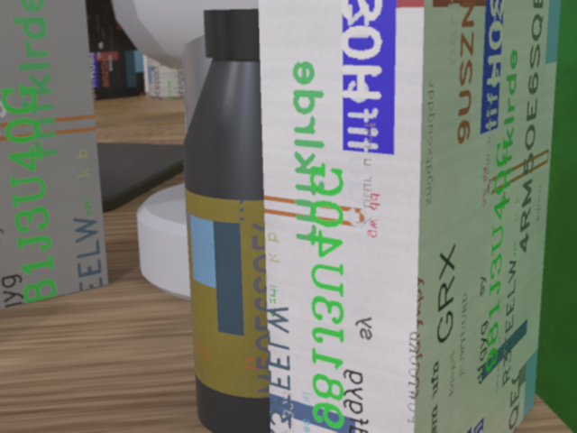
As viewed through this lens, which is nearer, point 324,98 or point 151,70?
point 324,98

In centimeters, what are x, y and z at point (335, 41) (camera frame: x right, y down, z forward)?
(0.9, -3.5, 15.7)

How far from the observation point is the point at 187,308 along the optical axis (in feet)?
1.11

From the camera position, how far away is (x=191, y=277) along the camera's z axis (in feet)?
0.77

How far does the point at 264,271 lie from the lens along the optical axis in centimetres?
21.7

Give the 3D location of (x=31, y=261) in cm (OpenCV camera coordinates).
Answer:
(-11.3, 2.0, 34.4)

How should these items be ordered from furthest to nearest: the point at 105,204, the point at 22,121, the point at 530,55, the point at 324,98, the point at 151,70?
the point at 151,70 > the point at 105,204 > the point at 22,121 > the point at 530,55 > the point at 324,98

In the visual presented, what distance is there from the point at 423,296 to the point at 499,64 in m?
0.06

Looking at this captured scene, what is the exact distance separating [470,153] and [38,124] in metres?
0.22

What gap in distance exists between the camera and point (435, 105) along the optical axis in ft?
0.51

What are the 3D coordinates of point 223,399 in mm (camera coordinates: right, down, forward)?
(-19, 54, 231)

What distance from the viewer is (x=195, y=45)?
343 millimetres

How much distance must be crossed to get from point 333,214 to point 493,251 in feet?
0.17

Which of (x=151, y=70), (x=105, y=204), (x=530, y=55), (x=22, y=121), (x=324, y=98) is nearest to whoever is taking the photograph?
(x=324, y=98)

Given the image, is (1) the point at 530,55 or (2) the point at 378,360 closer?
(2) the point at 378,360

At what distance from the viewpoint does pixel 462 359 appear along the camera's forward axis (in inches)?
7.35

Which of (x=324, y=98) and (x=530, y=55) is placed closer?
(x=324, y=98)

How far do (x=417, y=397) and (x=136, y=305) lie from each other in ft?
0.66

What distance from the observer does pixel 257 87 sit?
0.21 meters

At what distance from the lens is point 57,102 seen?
337mm

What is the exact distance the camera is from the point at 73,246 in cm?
35.4

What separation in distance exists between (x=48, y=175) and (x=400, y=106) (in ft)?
0.74

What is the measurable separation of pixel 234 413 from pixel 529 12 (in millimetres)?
137
